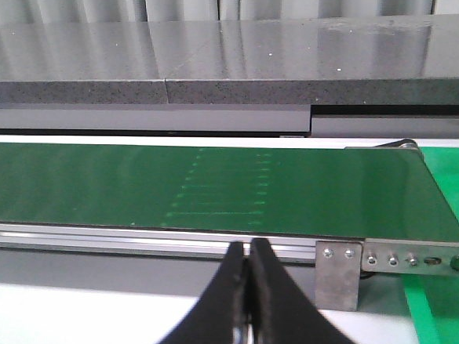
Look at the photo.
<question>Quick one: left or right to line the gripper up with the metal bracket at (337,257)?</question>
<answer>right</answer>
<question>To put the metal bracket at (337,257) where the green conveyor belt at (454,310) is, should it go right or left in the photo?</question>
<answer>right</answer>
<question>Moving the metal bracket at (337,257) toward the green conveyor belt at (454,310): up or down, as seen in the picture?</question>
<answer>down</answer>
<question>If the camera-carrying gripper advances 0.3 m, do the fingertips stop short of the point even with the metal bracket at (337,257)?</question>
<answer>no</answer>
